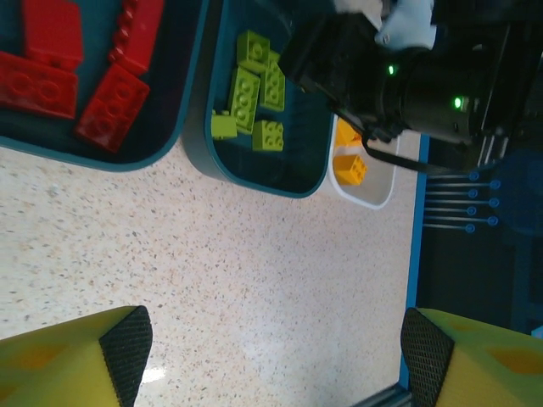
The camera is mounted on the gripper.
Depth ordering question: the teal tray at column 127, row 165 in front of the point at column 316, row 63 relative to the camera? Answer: Yes
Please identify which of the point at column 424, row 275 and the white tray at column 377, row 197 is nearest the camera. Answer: The white tray at column 377, row 197 is nearer the lens.
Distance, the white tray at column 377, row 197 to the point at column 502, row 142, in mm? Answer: Just about 294 mm.
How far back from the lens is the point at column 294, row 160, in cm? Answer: Roughly 39.8 cm.
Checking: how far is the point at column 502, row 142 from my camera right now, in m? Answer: Roughly 0.191 m from the viewpoint.
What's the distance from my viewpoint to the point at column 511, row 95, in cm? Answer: About 18.1 cm from the camera.
